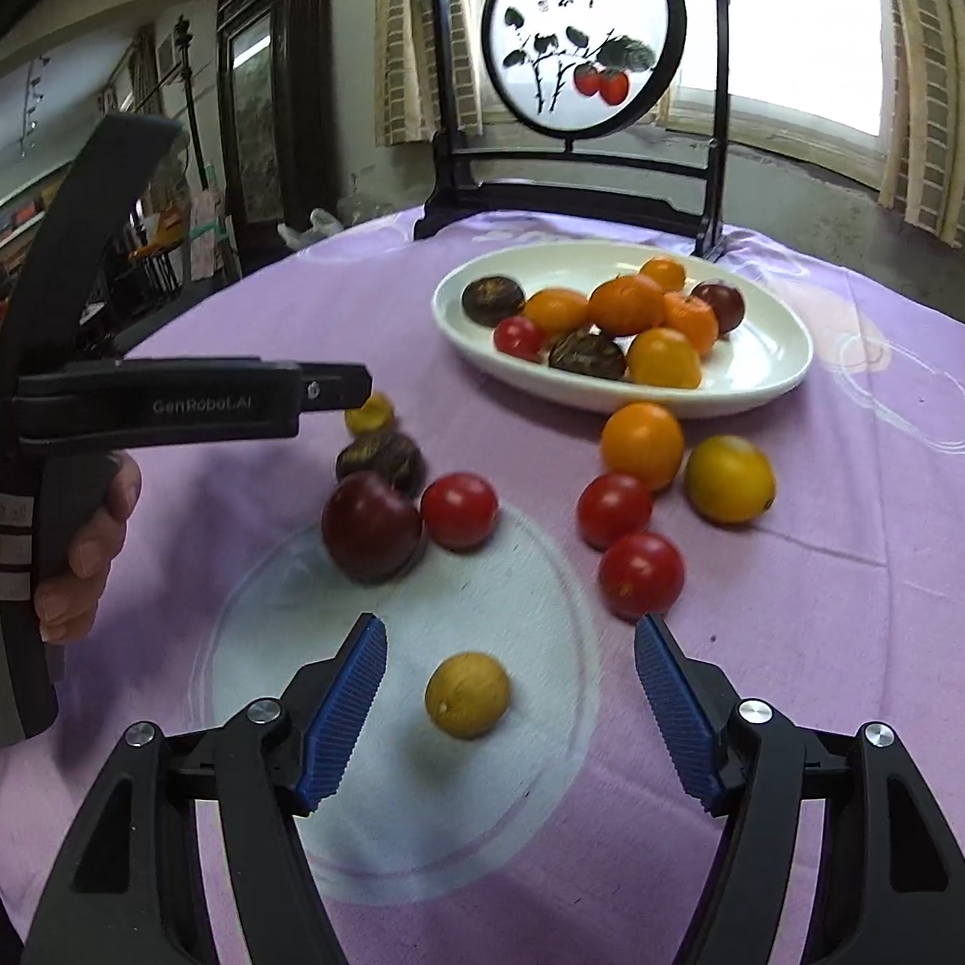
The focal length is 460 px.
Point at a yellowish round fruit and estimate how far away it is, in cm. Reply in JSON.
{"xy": [361, 420], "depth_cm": 22.3}
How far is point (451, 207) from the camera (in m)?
0.522
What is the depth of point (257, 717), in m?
0.067
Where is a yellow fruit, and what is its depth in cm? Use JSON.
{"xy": [727, 477], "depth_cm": 17.3}
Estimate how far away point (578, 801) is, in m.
0.118
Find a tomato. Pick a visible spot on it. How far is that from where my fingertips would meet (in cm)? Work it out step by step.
Where the fingertips would meet: pixel (515, 629), depth ≈ 12.9 cm
Tomato: pixel (640, 575), depth ≈ 14.6 cm
Forward = object depth - fingertip depth = 14.6 - 12.9 = 1.7 cm
Right of the fingertips ≈ 4.1 cm
Down from the fingertips ≈ -1.3 cm
Straight-line distance = √(forward² + right² + down²) = √(1.7² + 4.1² + (-1.3)²) = 4.6 cm
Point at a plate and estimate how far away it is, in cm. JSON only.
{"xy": [764, 356], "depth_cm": 26.2}
